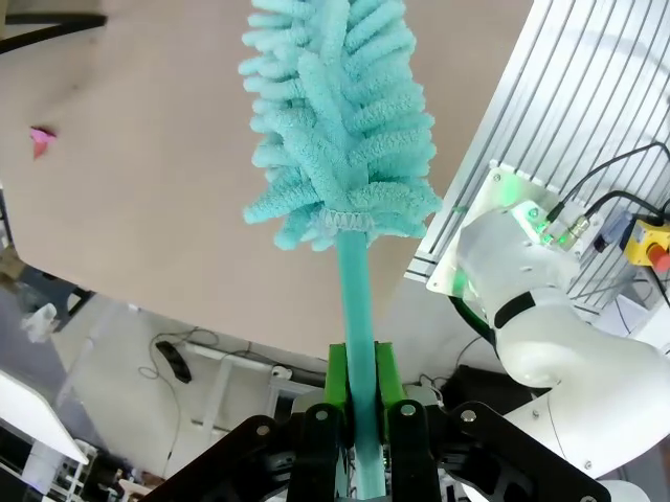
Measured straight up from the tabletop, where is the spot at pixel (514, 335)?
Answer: 3.4 inches
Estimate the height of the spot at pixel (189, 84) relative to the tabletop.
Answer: 0.0 inches
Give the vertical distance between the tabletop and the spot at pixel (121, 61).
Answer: 0.0 inches
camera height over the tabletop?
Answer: 14.0 inches
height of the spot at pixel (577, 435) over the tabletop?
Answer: 9.0 inches
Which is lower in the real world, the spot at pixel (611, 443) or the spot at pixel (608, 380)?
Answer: the spot at pixel (608, 380)
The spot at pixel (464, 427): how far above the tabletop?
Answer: 12.1 inches
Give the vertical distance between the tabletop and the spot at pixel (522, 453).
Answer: 12.6 inches
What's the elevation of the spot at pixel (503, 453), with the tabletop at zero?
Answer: 12.6 inches
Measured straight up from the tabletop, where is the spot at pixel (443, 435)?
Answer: 12.1 inches
